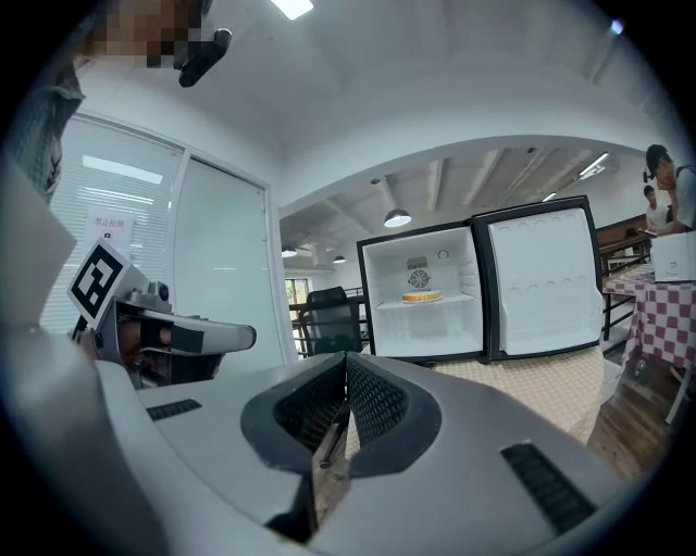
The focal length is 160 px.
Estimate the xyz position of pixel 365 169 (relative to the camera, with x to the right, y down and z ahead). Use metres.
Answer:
(0.164, -0.991, 1.415)

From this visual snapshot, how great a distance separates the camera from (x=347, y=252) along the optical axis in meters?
5.05

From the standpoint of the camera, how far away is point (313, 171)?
167.6cm

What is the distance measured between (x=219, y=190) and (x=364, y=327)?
180.7cm

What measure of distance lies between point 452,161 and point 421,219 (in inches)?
81.92

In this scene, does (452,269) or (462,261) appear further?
(452,269)

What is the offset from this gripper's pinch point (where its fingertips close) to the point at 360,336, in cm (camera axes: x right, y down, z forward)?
(10.2, 46.0, 117.7)

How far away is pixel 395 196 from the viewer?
416.6 cm

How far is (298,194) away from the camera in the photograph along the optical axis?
1.73m

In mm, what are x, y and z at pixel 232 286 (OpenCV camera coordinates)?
(-985, 109, 1215)

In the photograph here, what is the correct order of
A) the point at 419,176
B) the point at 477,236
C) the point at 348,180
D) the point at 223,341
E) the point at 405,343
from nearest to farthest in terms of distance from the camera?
the point at 223,341 < the point at 477,236 < the point at 405,343 < the point at 348,180 < the point at 419,176

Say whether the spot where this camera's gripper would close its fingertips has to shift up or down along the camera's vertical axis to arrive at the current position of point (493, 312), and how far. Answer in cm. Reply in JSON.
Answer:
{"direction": "down", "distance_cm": 6.1}

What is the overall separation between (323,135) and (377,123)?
69.3cm

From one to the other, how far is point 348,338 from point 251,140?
241.2 cm

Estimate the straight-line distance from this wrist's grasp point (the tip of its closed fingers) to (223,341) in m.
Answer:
0.10

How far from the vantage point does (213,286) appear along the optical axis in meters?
1.07

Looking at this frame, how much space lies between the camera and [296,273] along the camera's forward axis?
4660 mm

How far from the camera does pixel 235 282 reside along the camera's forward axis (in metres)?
1.25

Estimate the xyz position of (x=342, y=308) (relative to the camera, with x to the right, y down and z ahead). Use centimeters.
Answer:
(-5.8, 30.4, 137.0)

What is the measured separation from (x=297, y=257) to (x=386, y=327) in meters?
4.41

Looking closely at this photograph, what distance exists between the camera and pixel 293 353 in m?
1.58

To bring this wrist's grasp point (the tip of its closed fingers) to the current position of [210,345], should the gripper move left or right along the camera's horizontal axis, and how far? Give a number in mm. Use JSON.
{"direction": "left", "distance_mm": 105}

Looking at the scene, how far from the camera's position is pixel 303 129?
5.875 ft

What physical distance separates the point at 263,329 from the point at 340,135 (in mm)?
2250

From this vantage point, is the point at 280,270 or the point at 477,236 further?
the point at 280,270

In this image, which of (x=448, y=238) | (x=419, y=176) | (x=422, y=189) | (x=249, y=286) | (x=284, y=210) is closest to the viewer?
(x=448, y=238)
